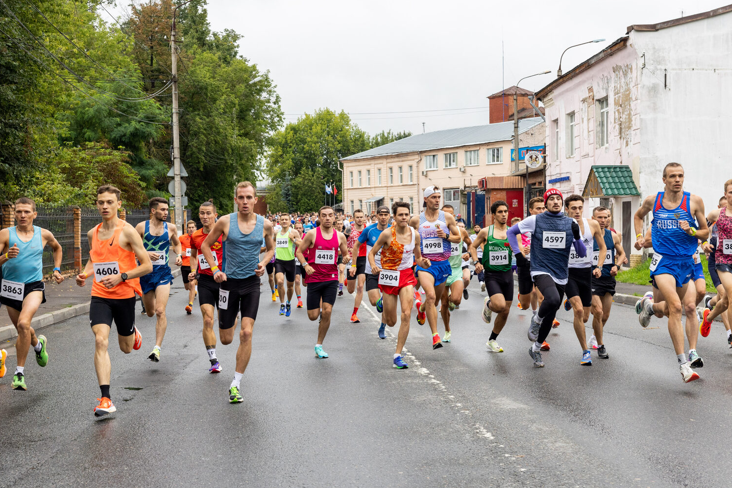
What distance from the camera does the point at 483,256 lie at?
10.7m

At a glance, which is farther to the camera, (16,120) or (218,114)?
(218,114)

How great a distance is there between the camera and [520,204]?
163ft

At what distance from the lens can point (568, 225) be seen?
866cm

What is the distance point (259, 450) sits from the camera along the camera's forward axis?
210 inches

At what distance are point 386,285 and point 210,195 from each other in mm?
45764

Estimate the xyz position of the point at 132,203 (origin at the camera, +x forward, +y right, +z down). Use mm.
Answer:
(36305, -11046, -1933)

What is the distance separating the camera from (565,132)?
31.1 m

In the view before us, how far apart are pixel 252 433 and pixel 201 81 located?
1741 inches

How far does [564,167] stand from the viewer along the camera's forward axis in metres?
31.3

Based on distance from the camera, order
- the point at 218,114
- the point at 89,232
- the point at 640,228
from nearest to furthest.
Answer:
the point at 89,232
the point at 640,228
the point at 218,114

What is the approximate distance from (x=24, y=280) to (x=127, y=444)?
10.5 ft

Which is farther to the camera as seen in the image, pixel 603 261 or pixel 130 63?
pixel 130 63

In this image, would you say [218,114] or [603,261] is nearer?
[603,261]

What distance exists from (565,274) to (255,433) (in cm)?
440

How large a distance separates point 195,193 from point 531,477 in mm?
49176

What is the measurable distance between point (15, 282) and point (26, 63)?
37.5ft

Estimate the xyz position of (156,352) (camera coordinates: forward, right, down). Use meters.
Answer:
(9.06, -2.47, 1.27)

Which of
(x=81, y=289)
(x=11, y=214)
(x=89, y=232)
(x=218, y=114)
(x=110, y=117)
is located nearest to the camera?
(x=89, y=232)

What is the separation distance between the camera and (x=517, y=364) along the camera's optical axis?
877cm

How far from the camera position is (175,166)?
29528 mm

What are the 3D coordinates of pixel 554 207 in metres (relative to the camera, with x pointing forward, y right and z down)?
(8.70, 2.14, -0.42)

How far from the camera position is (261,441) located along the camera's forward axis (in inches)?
220
